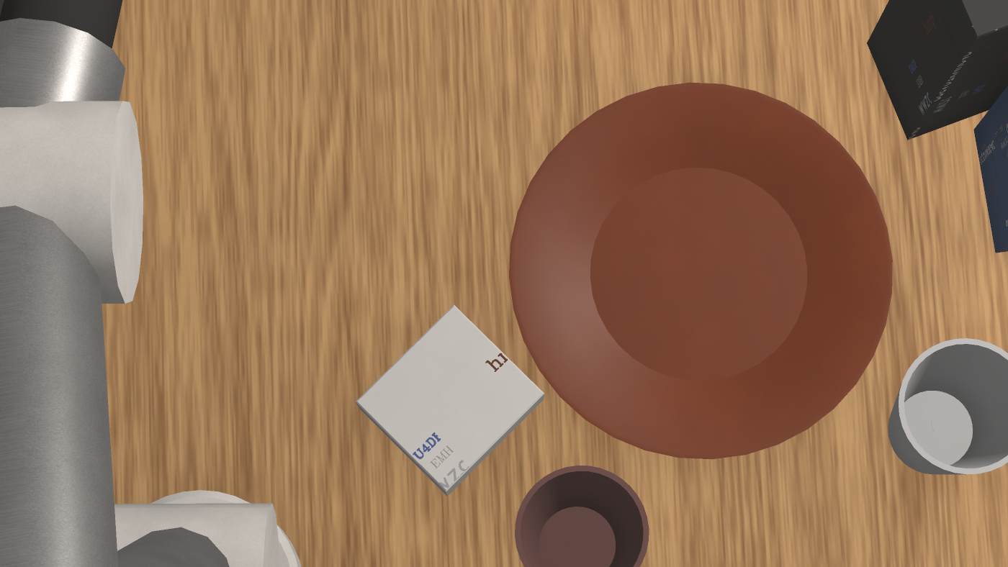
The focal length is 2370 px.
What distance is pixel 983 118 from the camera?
1.342 meters

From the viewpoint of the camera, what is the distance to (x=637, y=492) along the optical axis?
1.334 meters

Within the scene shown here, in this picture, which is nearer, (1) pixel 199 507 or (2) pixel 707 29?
(1) pixel 199 507

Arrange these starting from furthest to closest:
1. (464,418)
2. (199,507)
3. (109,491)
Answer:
(464,418) > (199,507) > (109,491)

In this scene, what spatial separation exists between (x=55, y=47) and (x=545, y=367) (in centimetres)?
42.8

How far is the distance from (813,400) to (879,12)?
236 mm

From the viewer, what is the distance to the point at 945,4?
1.198 meters

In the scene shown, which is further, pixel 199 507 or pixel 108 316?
pixel 108 316

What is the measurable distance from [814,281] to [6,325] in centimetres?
57.4

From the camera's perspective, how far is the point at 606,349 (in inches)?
52.83

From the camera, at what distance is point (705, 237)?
135.6 cm

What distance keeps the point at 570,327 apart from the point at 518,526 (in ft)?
0.489

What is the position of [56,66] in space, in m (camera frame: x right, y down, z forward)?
(-0.185, -0.090, 0.981)

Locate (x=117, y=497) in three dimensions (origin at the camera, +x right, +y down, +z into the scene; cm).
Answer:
(-21.8, 12.1, 133.4)

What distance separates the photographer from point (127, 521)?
1.210 m

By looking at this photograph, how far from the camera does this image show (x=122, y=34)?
138.4cm

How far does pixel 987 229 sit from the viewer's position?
1361 millimetres

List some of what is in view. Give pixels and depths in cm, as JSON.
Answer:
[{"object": "box", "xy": [450, 400], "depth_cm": 131.7}, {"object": "cup", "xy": [953, 409], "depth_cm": 133.8}]
